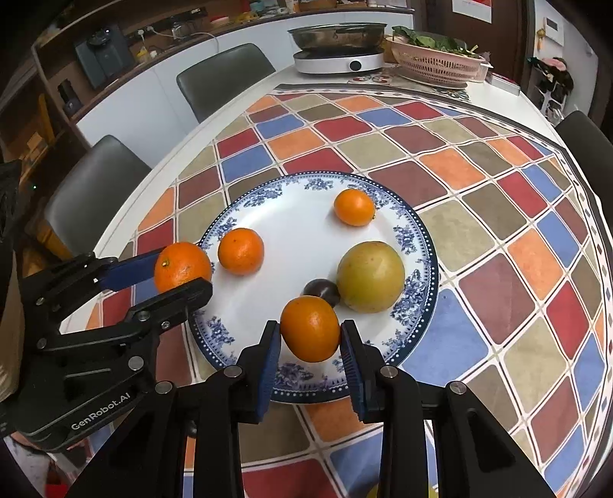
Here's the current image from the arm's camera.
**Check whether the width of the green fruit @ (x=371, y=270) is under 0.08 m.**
yep

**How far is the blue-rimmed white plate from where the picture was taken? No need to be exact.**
approximately 0.21 m

